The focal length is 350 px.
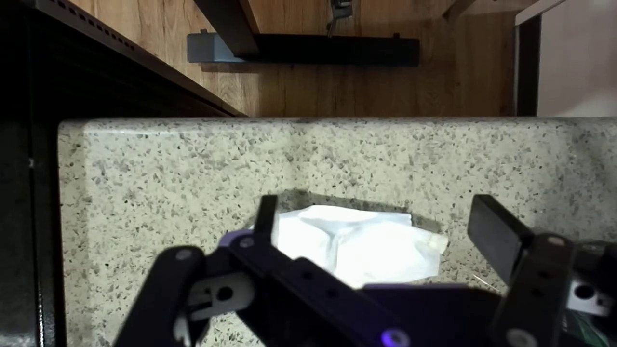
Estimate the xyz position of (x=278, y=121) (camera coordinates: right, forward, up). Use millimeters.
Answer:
(-25, 271, 40)

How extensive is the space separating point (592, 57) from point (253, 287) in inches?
42.35

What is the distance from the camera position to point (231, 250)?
11.2 centimetres

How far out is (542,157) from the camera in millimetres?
270

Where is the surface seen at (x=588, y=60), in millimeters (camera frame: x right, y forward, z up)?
(681, 867, 280)

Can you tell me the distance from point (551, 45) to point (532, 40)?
0.244ft

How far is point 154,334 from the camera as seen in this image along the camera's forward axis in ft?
0.26

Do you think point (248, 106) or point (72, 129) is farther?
point (248, 106)

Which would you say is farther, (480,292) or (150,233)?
(150,233)

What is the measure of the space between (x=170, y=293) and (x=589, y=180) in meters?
0.31

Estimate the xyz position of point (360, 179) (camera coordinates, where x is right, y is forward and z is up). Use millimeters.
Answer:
(38, 271, -4)

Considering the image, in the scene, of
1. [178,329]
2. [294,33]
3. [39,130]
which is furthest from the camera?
[294,33]

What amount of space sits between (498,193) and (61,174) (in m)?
0.33

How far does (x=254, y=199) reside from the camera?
27.1 centimetres

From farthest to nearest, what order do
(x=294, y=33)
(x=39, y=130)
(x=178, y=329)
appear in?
(x=294, y=33) → (x=39, y=130) → (x=178, y=329)

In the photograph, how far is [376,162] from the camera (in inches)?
10.64

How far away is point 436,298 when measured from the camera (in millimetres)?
92

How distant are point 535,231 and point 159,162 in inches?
11.45

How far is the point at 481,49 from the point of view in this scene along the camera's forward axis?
1106 mm

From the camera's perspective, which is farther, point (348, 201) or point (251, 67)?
point (251, 67)

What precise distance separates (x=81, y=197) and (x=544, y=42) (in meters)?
1.19

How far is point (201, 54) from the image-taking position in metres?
1.03

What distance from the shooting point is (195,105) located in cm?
66.8
